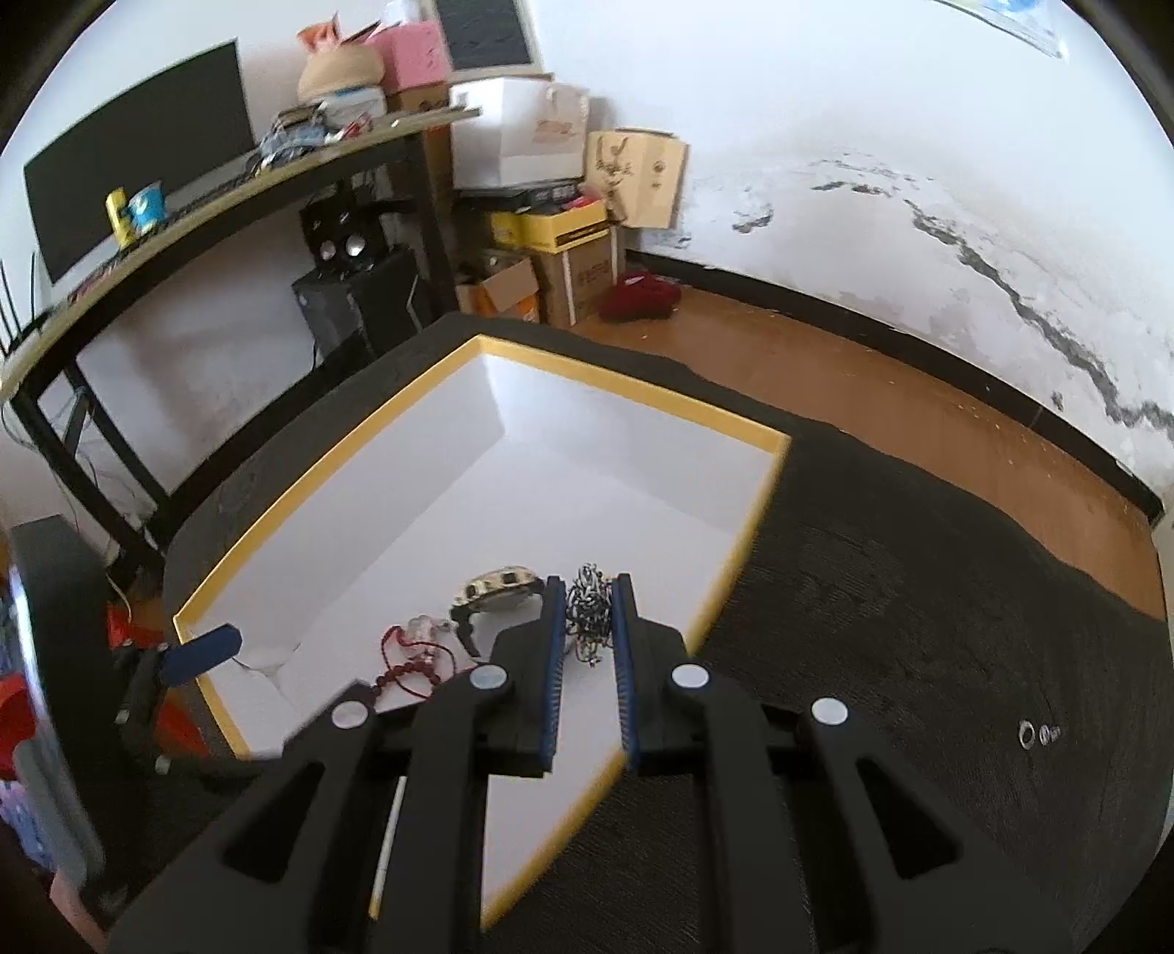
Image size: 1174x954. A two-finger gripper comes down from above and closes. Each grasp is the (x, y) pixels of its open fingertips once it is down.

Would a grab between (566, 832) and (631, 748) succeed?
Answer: Yes

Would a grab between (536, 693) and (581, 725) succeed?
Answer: No

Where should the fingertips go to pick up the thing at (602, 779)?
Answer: [[572, 771], [619, 805]]

